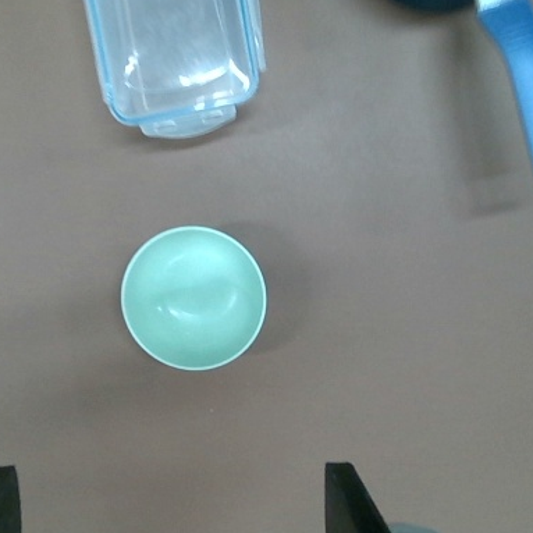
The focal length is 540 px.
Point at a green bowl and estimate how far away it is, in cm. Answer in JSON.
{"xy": [194, 290], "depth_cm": 54.0}
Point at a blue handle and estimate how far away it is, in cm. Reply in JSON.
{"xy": [505, 11], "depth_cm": 41.9}
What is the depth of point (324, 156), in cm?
51.4
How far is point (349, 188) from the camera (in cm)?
51.6
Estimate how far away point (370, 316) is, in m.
0.532
